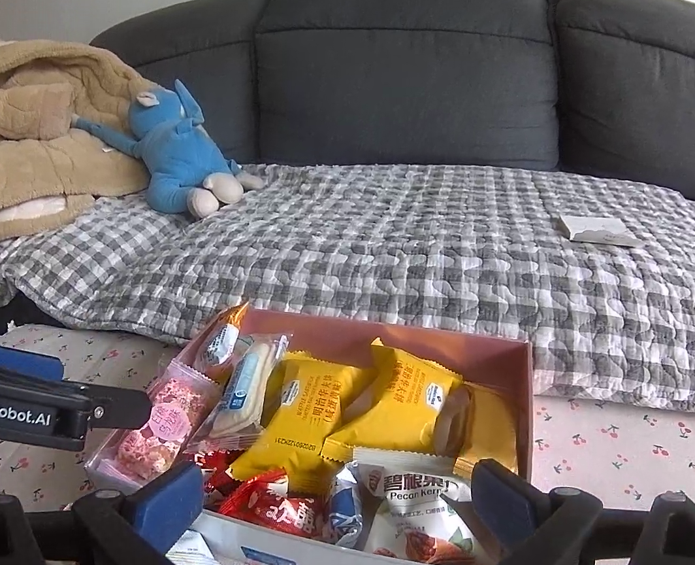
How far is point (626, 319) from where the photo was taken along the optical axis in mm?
352

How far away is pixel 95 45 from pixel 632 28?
123.4 cm

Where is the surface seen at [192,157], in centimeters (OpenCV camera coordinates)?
(-24.9, -20.9, 75.0)

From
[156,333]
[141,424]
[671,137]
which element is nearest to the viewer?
[141,424]

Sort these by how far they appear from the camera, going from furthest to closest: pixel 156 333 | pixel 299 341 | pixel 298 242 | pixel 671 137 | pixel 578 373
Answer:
pixel 671 137, pixel 298 242, pixel 156 333, pixel 299 341, pixel 578 373

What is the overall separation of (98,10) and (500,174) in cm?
120.9

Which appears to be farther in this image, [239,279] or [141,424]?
[239,279]

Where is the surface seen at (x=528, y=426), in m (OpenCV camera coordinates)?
(0.108, 0.082, 0.264)

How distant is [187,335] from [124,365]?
71 mm

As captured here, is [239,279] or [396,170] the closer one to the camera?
[239,279]

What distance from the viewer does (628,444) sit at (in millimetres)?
301

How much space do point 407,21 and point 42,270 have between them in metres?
0.739

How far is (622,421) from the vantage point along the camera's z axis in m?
0.324

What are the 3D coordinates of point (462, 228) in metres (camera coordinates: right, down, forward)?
(0.119, -0.058, 0.498)

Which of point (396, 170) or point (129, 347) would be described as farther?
point (396, 170)

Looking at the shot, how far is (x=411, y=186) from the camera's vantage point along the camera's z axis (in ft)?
2.357

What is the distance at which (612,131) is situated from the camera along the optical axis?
0.730 meters

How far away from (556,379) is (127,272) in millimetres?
474

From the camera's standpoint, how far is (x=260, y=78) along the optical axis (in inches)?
35.61

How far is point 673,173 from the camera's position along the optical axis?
69.8 cm

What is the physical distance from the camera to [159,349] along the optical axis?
1.486 feet

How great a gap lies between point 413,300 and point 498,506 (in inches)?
11.97

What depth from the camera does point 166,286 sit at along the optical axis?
0.481 metres
